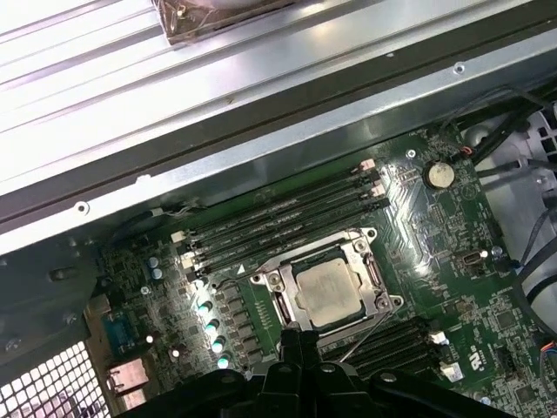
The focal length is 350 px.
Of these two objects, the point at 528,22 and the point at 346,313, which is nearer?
the point at 528,22

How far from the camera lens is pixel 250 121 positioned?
0.116m

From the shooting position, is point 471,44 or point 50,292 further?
point 50,292

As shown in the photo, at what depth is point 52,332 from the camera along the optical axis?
18.2 cm

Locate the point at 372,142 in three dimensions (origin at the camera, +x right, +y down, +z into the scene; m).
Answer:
(0.072, -0.053, 0.259)

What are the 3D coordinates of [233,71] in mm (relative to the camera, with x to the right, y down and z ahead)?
(-37, -121, 296)

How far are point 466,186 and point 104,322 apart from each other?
0.292m

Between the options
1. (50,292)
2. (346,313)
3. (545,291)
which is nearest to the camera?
(50,292)

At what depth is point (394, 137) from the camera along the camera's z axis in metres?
0.269

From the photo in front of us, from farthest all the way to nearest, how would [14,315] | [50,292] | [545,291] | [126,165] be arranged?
[545,291], [50,292], [14,315], [126,165]

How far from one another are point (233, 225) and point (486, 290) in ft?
0.661

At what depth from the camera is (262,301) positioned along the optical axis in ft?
0.859

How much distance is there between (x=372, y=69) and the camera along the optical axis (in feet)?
0.387

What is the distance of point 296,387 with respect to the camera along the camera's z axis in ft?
0.329

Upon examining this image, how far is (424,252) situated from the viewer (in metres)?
0.266

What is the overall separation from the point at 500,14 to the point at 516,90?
0.488 ft

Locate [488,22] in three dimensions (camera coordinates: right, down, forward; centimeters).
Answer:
(7.4, -6.7, 12.0)

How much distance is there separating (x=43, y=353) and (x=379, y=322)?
21.8 cm

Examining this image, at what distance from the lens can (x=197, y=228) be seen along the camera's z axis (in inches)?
10.26

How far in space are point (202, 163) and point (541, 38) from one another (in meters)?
0.127

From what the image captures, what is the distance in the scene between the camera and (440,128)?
0.251 metres

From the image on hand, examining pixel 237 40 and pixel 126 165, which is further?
pixel 237 40

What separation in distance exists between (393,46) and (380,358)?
259mm
